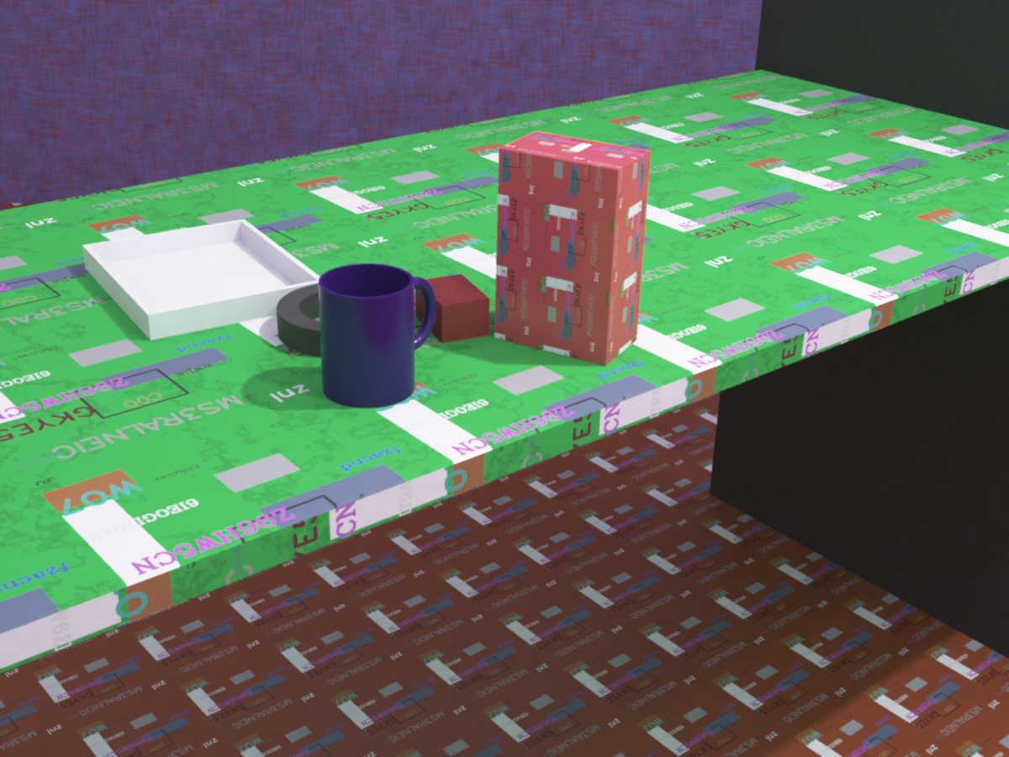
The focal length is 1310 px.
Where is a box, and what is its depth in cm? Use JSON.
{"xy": [570, 245], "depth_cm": 105.9}
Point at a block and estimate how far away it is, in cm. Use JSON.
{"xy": [456, 309], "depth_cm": 111.3}
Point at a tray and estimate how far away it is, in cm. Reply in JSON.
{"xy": [196, 277], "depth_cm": 123.5}
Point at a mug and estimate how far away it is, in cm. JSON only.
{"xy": [371, 333], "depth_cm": 98.0}
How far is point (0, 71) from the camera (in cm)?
373.5
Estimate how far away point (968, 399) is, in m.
1.979
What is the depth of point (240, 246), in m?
1.314
